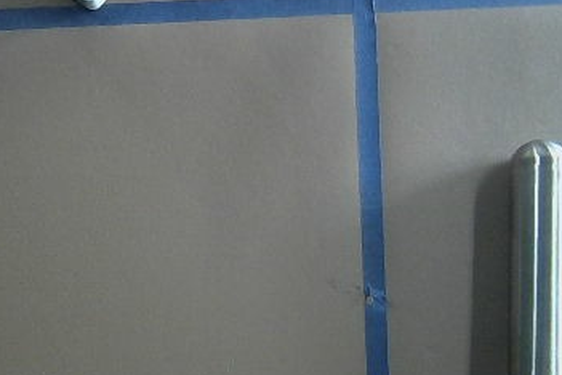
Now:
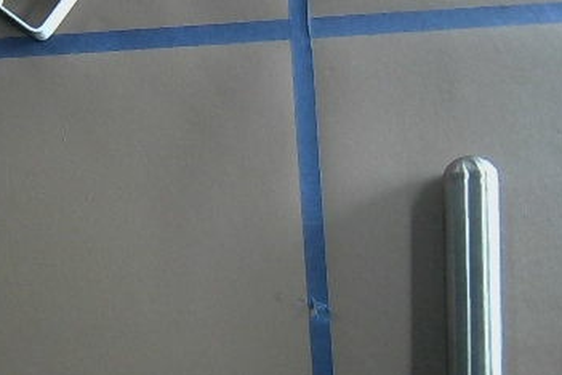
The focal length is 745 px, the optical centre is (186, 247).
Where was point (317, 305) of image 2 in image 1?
[374, 293]
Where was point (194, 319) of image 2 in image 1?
[245, 304]
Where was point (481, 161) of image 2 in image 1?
[553, 145]
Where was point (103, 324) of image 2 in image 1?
[150, 307]
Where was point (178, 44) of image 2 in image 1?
[235, 16]
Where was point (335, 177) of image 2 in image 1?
[396, 159]
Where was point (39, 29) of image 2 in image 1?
out of view
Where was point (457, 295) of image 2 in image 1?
[523, 286]
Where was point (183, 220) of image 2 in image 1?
[236, 201]
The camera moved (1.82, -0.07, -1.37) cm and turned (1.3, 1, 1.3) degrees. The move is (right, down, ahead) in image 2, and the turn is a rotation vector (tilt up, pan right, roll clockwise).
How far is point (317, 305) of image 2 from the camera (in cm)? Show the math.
Match in image 1: (374, 293)
Lens distortion: small
Corrected for the turn = (374, 293) rotated by (-1.3, -1, -1.3) degrees = (362, 306)
Shift in x = 362 - 317 = 45 px
Pixels from centre = 362 - 186 = 176 px
Depth = (focal length * move right - pixels from centre * move ahead) / shift = (745 * 1.82 - 176 * (-1.37)) / 45 = (1355.9 - (-241.12)) / 45 = 1597.02 / 45 = 35.5 cm
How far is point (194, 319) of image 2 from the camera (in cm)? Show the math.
Match in image 1: (245, 304)
Lens distortion: small
Corrected for the turn = (245, 304) rotated by (-1.3, -1, -1.3) degrees = (234, 320)
Shift in x = 234 - 194 = 40 px
Pixels from centre = 234 - 186 = 48 px
Depth = (focal length * move right - pixels from centre * move ahead) / shift = (745 * 1.82 - 48 * (-1.37)) / 40 = (1355.9 - (-65.76)) / 40 = 1421.66 / 40 = 35.5 cm
